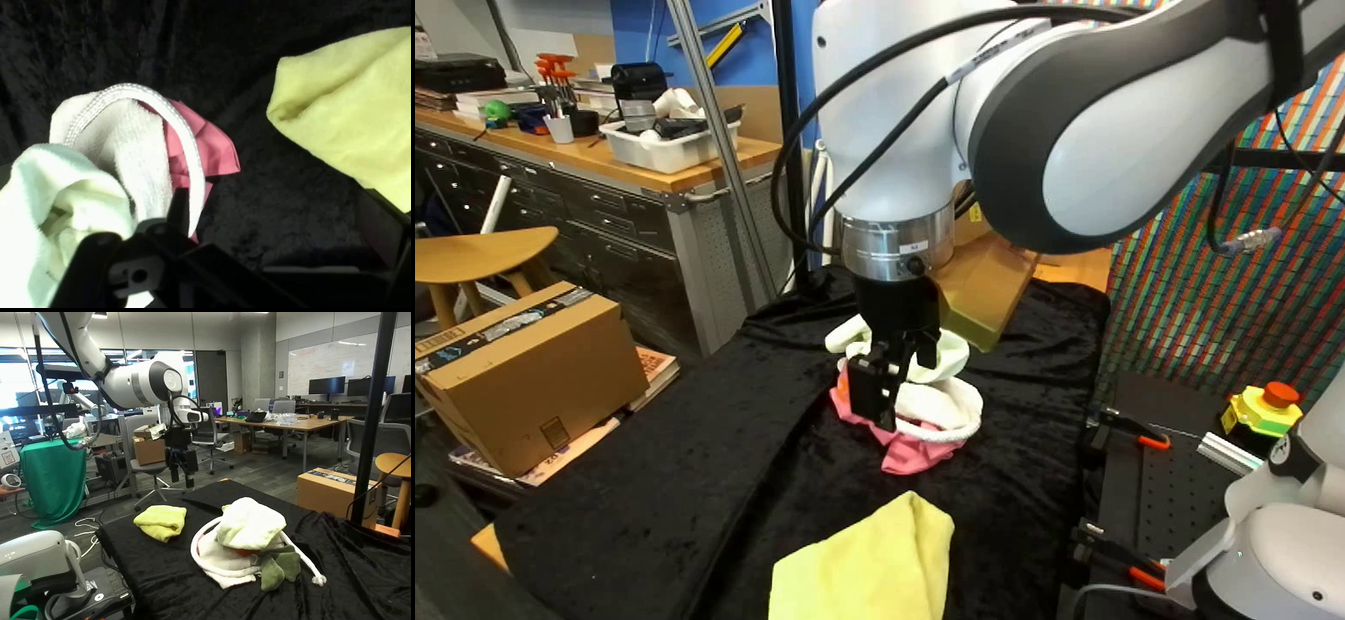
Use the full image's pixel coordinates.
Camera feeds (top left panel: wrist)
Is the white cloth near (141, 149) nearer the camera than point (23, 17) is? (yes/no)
Yes
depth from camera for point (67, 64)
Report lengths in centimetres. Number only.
34.4
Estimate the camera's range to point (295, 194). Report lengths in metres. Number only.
0.342
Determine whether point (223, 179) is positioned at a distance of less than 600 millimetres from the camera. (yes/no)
Yes
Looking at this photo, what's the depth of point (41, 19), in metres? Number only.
0.335
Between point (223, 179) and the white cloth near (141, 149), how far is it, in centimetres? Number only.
10.6
